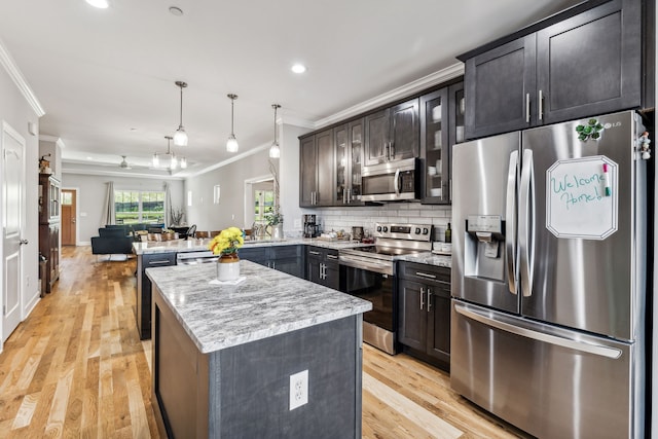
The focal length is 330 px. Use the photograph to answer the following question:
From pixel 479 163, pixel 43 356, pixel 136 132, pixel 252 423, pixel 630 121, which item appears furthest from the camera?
pixel 136 132

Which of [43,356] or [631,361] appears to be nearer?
[631,361]

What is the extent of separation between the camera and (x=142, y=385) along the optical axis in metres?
2.38

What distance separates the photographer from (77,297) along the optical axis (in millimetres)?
4668

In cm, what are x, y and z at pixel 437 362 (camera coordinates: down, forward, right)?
(115, 267, 88)

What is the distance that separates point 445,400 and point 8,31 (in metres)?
4.18

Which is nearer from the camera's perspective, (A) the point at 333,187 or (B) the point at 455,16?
(B) the point at 455,16

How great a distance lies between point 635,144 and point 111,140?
756 cm

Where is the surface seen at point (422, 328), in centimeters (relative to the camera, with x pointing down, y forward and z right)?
(89, 271, 76)

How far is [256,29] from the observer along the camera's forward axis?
2.44 meters

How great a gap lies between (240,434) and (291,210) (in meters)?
3.85

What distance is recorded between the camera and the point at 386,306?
296cm

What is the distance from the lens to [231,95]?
3801mm

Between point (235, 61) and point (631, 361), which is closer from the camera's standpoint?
point (631, 361)

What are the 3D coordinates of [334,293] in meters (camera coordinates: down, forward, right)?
(0.34, 1.53, 0.03)

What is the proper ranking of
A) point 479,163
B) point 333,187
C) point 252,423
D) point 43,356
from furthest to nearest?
point 333,187
point 43,356
point 479,163
point 252,423

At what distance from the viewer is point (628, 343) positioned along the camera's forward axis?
1.52 metres

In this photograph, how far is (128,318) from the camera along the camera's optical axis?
151 inches

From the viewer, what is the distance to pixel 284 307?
131 cm

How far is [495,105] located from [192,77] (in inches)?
110

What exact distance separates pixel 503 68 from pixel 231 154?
22.1 feet

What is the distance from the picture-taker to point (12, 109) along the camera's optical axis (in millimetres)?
3270

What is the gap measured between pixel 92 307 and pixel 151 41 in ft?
11.1
